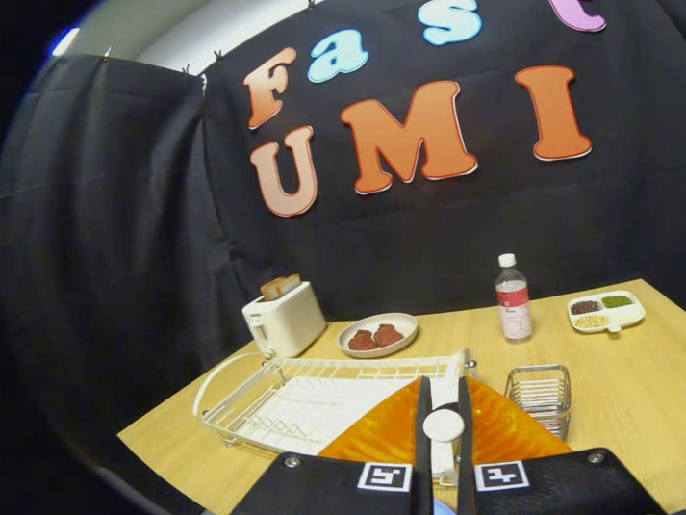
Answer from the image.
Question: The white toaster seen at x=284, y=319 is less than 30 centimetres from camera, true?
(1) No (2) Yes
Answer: 1

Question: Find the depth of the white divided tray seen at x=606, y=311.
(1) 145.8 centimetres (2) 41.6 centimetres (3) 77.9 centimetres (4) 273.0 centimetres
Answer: 2

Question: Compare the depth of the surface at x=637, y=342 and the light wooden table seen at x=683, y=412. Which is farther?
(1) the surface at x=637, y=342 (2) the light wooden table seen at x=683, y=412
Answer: 1

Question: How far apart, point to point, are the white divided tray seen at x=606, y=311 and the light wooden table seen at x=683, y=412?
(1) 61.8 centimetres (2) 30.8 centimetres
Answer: 2

